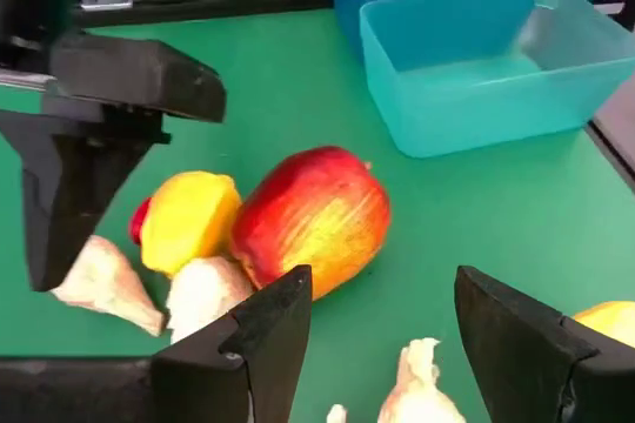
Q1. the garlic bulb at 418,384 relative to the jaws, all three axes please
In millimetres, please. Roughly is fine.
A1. 19 millimetres to the right, then 74 millimetres down, then 38 millimetres forward

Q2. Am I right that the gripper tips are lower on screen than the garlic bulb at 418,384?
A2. no

